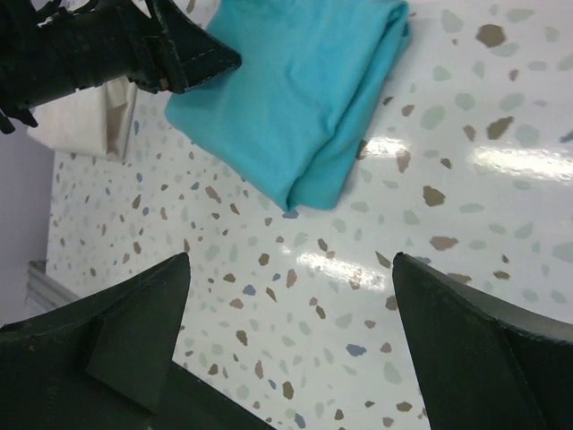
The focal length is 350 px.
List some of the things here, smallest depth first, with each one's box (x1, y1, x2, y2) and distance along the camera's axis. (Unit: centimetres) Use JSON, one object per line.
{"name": "teal cloth", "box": [166, 0, 410, 211], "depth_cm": 31.8}
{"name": "white cloth", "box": [28, 77, 136, 160], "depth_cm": 49.3}

